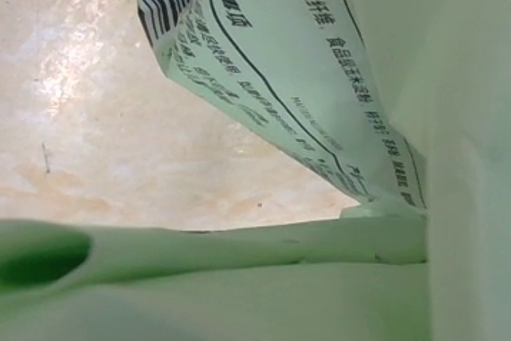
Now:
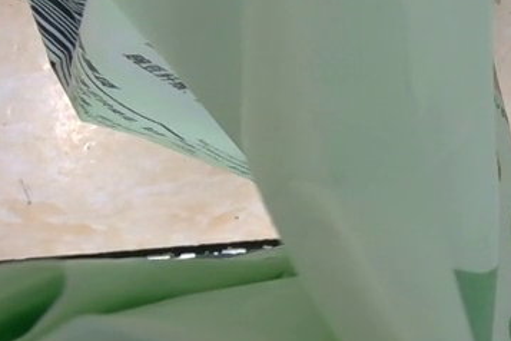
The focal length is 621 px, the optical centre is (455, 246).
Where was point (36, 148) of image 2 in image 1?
[66, 110]
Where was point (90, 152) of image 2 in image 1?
[122, 120]
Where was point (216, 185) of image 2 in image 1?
[246, 168]
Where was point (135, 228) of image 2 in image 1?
[154, 208]
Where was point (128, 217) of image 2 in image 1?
[148, 195]
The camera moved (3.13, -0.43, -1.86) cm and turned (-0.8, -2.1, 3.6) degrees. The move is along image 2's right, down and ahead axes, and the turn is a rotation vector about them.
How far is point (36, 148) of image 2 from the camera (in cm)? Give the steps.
In image 1: (66, 110)
Lens distortion: too large to triangulate
Depth by eye ≈ 24.2 cm
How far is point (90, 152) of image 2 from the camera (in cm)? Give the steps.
In image 1: (122, 120)
Lens distortion: small
Without the rotation = (122, 120) rotated by (0.8, 2.1, -3.6) degrees = (143, 134)
Parallax in x = 143 − 90 = 53 px
Pixels from centre = 143 − 455 = -312 px
Depth = (focal length × move right − pixels from centre × move ahead) / parallax = (621 × 3.13 − (-312) × (-1.86)) / 53 = (1943.73 − 580.32) / 53 = 1363.41 / 53 = 25.7 cm
